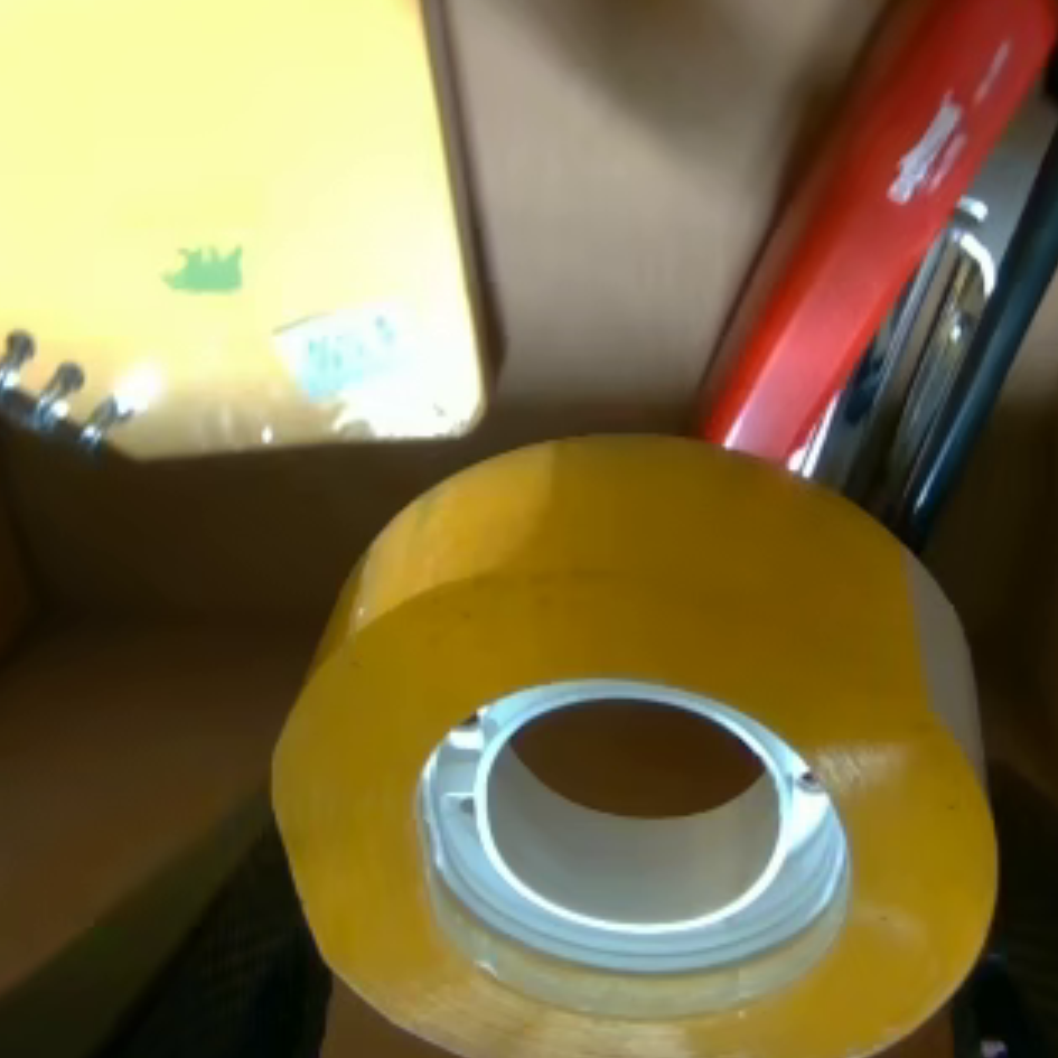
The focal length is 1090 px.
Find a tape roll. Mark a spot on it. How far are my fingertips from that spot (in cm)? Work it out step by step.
Where the fingertips would meet: at (619, 852), depth ~ 9.5 cm
Tape roll: at (619, 569), depth ~ 7.0 cm
Forward = object depth - fingertip depth = 7.0 - 9.5 = -2.5 cm
Right of the fingertips ~ 0.0 cm
Down from the fingertips ~ -2.7 cm
Total distance = sqrt(forward**2 + right**2 + down**2) = sqrt((-2.5)**2 + 0.0**2 + (-2.7)**2) = 3.7 cm
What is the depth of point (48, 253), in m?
0.164
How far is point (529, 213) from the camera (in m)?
0.166
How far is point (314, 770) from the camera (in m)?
0.077
